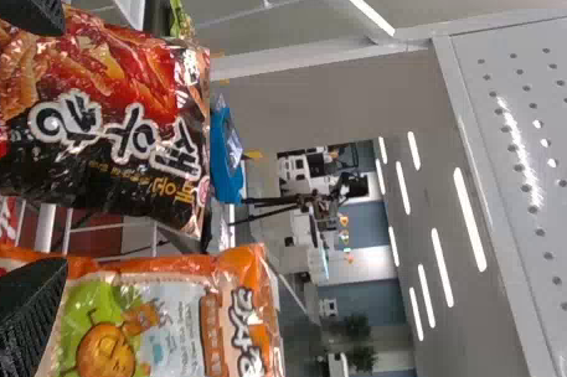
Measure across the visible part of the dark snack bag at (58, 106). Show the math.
Actual size ≈ 14.2 cm
Opposite edges: (46, 201), (71, 8)
Size in pixels = √((71 - 46)² + (201 - 8)²) = 195 px
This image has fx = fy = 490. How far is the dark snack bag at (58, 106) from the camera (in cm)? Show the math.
Distance from the camera = focal length × actual size / size in pixels = 490 × 14.2 / 195 = 35.7 cm
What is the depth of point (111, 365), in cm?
26.3
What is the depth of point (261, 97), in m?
2.171
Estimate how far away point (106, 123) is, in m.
0.337
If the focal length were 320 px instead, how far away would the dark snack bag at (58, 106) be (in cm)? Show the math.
Distance from the camera = focal length × actual size / size in pixels = 320 × 14.2 / 195 = 23.3 cm
